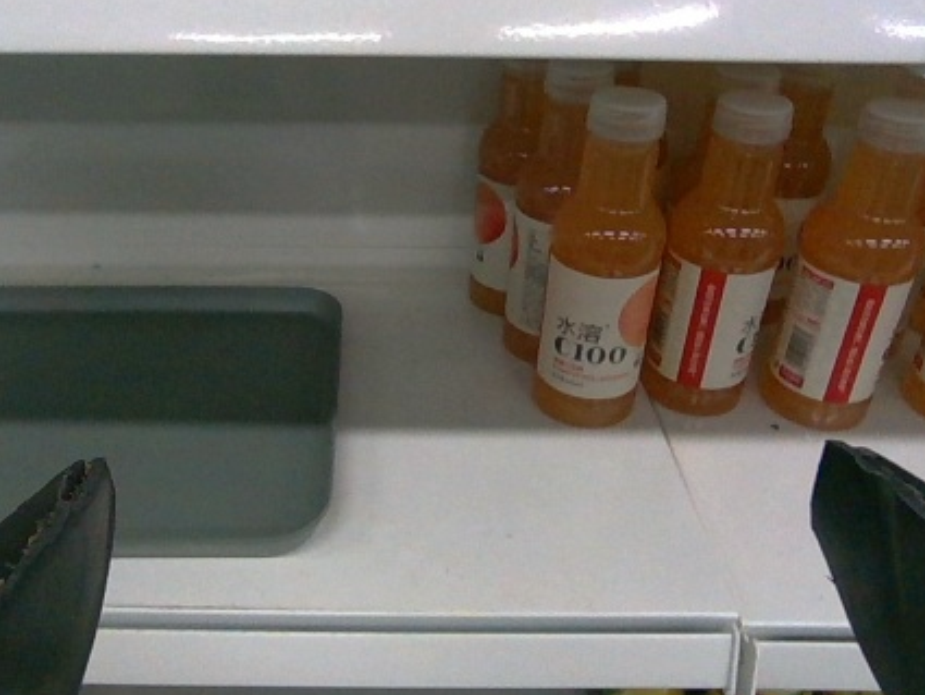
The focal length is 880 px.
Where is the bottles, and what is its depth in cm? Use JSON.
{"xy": [714, 273], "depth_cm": 48.1}
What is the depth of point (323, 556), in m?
0.43
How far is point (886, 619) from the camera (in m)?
0.09
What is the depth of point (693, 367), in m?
0.51
